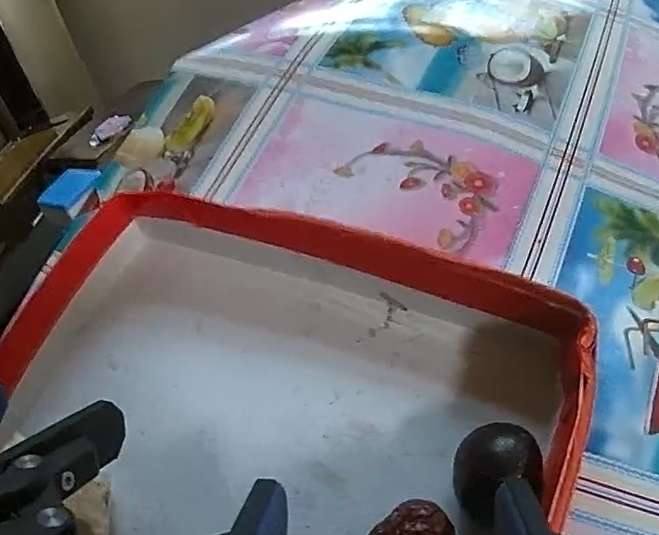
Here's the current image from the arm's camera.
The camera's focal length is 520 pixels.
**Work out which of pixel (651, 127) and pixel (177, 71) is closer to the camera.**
pixel (651, 127)

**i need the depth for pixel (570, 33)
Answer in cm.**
25.0

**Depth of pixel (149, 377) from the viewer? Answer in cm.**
17.9

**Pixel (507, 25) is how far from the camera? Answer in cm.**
25.5

